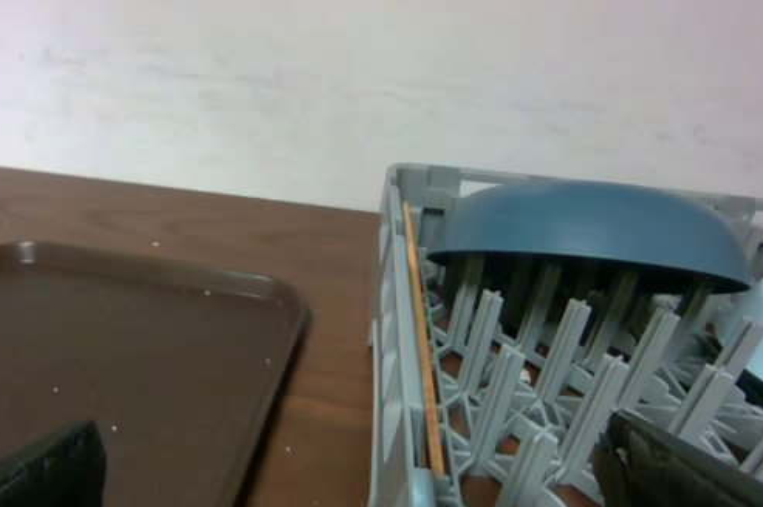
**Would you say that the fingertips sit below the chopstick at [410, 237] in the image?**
Yes.

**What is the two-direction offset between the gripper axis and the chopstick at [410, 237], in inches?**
Go 1.8 inches to the right and 1.8 inches down.

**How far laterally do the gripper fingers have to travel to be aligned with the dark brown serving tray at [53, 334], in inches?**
Best guess: 8.5 inches to the left.

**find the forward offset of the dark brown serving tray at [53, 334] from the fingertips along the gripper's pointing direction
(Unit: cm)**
About 24.6 centimetres, forward only.

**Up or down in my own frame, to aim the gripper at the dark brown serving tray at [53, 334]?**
It's down in the gripper's frame.

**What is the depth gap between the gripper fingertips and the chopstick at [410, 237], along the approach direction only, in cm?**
About 25.1 centimetres, forward only.

